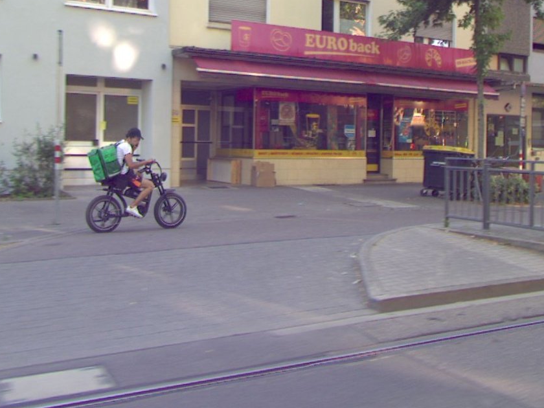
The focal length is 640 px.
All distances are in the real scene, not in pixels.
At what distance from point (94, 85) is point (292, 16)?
6.29 metres

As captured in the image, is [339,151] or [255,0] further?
[339,151]

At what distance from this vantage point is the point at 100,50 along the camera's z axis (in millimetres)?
15681

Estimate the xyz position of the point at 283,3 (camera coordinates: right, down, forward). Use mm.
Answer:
(360, -5767, 18709)

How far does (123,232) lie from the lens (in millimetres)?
8966

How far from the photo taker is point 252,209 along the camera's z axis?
42.0 feet

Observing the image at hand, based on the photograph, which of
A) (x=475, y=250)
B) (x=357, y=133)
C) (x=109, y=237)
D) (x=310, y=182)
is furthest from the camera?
(x=357, y=133)

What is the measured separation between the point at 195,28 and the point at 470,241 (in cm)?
1119

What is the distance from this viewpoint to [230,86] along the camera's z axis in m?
20.5

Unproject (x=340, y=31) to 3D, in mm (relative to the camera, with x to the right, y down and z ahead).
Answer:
(2035, -4971, 18828)

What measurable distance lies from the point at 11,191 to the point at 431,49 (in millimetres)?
14001

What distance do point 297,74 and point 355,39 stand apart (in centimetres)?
283

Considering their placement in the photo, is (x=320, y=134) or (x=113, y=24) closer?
(x=113, y=24)

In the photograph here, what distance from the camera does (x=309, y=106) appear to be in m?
23.6

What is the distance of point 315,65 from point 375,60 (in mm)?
2227

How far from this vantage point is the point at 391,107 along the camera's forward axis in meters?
21.4

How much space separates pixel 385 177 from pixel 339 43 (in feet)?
15.6

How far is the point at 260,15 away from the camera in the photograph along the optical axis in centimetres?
1833

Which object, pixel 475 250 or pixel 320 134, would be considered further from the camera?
pixel 320 134

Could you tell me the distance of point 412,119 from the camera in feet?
73.9

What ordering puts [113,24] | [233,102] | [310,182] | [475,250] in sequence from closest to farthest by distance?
[475,250], [113,24], [310,182], [233,102]

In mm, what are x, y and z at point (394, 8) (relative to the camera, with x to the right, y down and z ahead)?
(3584, -5501, 18419)

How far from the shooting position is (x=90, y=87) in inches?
650
